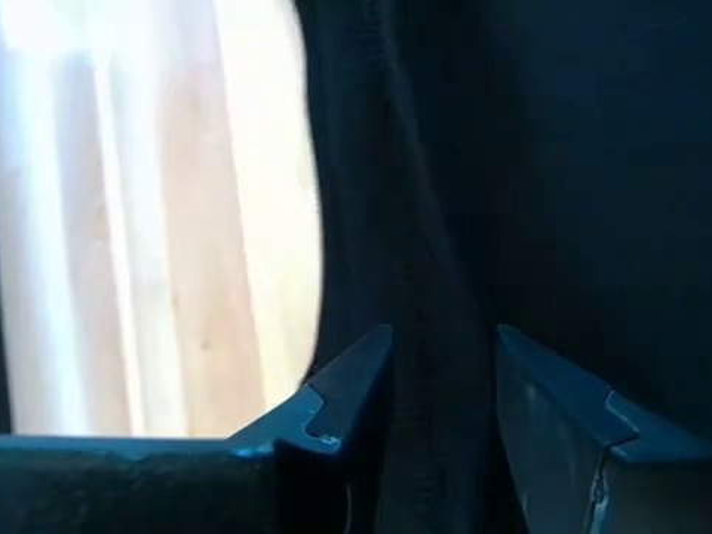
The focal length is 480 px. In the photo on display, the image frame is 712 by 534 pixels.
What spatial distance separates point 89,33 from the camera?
23.7 cm

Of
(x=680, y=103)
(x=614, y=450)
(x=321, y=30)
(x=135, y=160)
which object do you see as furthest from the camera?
(x=135, y=160)

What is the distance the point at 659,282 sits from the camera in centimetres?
9.5

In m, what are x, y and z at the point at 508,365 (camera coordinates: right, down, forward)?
(0.032, 0.020, 0.097)

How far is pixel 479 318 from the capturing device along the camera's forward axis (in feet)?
0.38

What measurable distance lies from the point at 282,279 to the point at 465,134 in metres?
0.07

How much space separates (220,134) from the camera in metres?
0.18

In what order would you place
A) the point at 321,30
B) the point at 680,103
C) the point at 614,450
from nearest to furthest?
the point at 614,450, the point at 680,103, the point at 321,30

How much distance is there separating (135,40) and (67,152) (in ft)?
0.25

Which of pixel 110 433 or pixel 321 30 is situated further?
pixel 110 433

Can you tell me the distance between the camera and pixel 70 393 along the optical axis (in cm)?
26.0

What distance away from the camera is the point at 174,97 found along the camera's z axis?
0.640 feet

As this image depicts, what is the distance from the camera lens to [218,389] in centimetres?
18.2

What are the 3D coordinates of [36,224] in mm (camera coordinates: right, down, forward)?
(-177, -23, 280)

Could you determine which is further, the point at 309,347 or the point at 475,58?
the point at 309,347

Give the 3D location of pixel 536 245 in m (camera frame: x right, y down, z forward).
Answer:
(0.042, -0.005, 0.109)

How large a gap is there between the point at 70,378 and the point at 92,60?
15.9cm

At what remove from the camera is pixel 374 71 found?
0.13 metres

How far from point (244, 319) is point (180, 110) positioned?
0.285 ft

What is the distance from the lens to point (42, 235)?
0.905 ft

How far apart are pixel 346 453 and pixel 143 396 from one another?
0.18 metres

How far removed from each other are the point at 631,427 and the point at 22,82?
1.121 feet

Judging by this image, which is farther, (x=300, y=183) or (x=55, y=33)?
(x=55, y=33)
